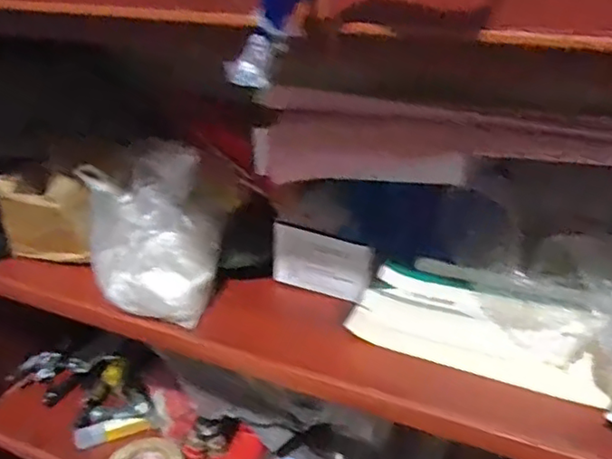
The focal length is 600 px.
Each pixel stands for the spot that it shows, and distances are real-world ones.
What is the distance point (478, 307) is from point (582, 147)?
137 mm

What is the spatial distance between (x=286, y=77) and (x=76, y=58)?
189 millimetres

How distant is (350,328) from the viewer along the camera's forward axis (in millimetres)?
470

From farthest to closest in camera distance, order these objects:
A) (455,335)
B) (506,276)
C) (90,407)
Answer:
(90,407) → (455,335) → (506,276)

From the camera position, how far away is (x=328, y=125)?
483 mm

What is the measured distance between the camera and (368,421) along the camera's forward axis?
639 mm

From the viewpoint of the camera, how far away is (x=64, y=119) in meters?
0.592

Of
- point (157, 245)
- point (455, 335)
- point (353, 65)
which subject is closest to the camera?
point (455, 335)

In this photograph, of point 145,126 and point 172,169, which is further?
point 145,126

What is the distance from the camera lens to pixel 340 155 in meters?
0.486

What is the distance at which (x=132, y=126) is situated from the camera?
2.084ft

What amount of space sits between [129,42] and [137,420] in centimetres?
41.8

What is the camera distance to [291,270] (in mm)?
525

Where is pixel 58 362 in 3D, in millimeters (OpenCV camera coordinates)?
(-317, 171, 775)

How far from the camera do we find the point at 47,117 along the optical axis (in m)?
0.579

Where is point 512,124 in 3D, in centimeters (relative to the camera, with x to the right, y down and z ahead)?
(15.6, -7.9, 45.6)

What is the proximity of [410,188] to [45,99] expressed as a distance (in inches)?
13.43

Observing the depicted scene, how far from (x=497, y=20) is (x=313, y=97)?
235mm

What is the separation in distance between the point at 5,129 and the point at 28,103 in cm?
3.4

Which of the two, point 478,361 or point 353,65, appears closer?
point 478,361

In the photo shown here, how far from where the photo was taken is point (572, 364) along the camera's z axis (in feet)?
1.319

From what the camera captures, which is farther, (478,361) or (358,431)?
(358,431)

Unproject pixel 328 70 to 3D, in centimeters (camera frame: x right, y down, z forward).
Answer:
(2.2, -15.3, 59.1)
